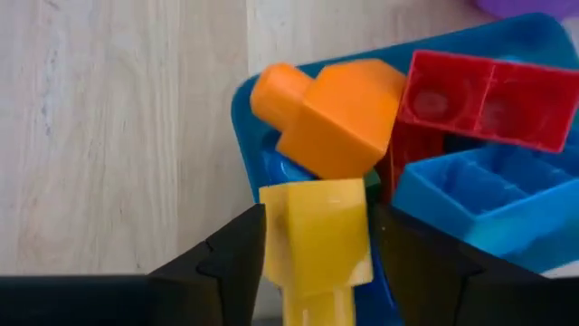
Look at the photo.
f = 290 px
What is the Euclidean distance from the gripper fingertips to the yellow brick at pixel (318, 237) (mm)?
14 mm
